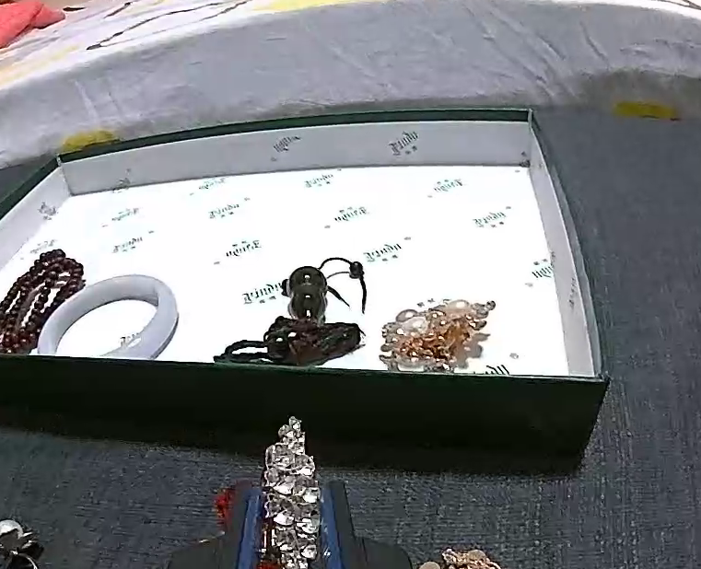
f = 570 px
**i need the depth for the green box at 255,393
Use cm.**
17 cm.

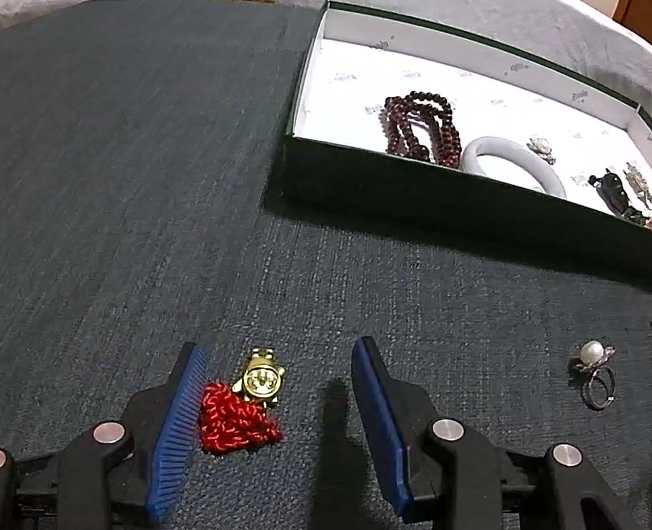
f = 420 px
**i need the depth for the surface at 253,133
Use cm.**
21 cm.

